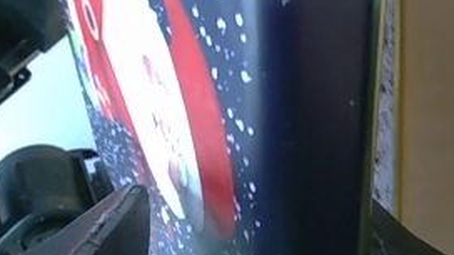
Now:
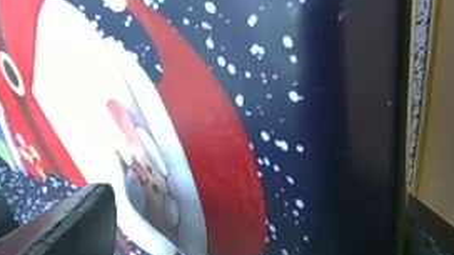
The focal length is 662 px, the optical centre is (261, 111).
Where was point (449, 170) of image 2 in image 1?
[418, 96]
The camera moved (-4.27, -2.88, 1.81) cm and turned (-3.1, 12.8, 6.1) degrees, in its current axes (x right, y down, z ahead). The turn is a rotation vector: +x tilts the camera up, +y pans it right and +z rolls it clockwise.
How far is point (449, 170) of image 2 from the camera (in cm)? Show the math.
Same point in image 1: (418, 96)
Lens distortion: small
Corrected for the turn = (418, 96) rotated by (3.1, -12.8, -6.1) degrees = (263, 52)
Shift in x = 263 - 449 = -186 px
Pixels from centre = 263 - 261 = 2 px
Depth = (focal length · move right - pixels from centre · move ahead) / shift = (662 · (-4.27) - 2 · 1.81) / (-186) = (-2826.74 - 3.62) / (-186) = -2830.36 / (-186) = 15.2 cm
